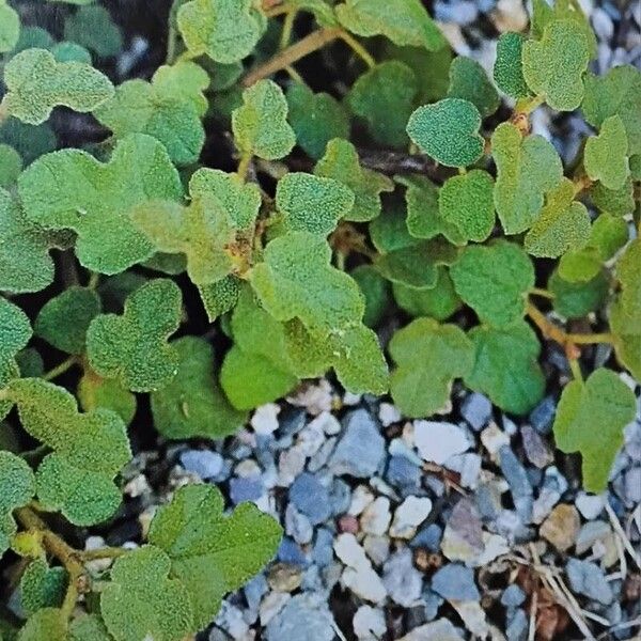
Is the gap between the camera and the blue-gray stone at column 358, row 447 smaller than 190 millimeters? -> No
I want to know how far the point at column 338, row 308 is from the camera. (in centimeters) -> About 28.7 centimeters
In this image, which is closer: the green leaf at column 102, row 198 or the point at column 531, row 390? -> The green leaf at column 102, row 198
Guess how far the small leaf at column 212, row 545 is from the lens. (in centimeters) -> About 30.9 centimeters
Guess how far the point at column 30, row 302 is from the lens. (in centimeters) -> About 34.5 centimeters
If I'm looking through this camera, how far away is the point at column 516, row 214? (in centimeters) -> About 30.1 centimeters
